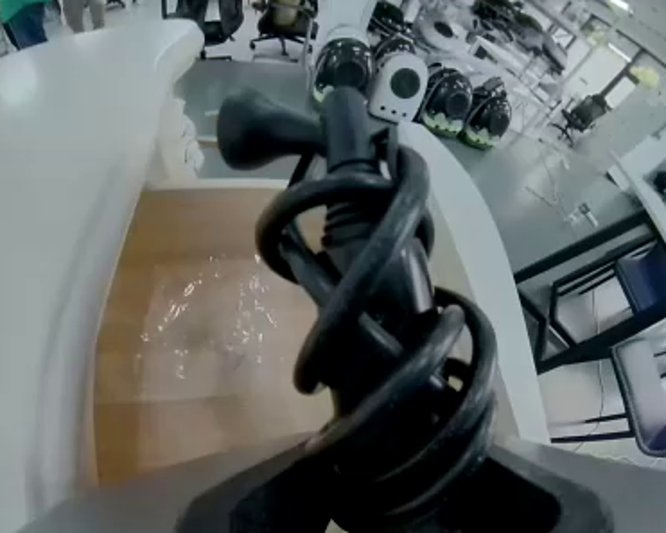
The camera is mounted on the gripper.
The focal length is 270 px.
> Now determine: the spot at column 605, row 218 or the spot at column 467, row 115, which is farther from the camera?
The spot at column 605, row 218.
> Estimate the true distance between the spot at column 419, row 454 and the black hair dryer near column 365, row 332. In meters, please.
0.04 meters.
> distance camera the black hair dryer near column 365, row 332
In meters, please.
0.08 meters.
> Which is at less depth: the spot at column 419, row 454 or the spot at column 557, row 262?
The spot at column 419, row 454.
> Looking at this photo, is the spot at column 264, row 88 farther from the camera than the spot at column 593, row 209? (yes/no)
No.
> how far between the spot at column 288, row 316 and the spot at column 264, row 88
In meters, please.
1.86 meters.
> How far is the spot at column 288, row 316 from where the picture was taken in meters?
0.22 meters.
